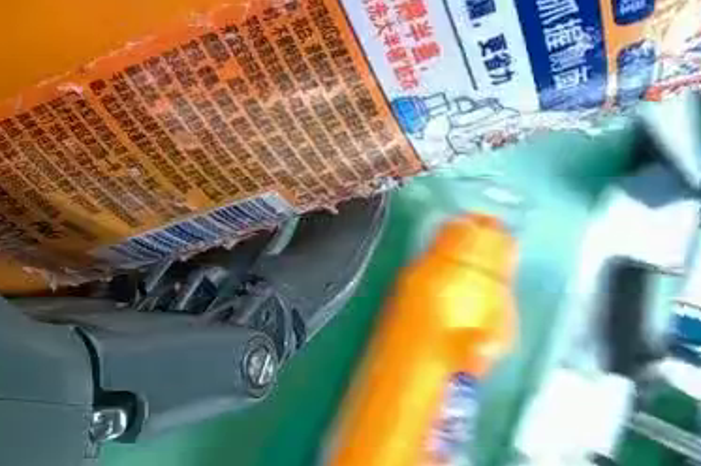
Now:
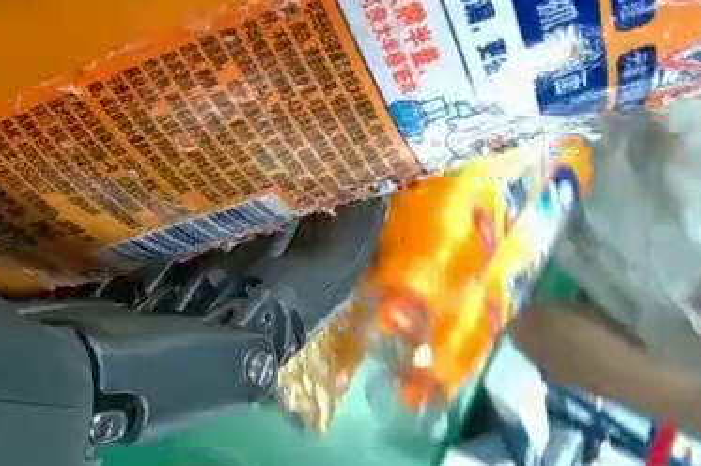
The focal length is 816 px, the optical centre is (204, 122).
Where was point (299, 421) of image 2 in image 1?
hidden
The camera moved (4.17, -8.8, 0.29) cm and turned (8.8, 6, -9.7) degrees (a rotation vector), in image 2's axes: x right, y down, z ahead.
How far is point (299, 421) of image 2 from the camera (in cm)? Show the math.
Match in image 1: hidden, so can't triangulate
Estimated depth ≈ 58.2 cm
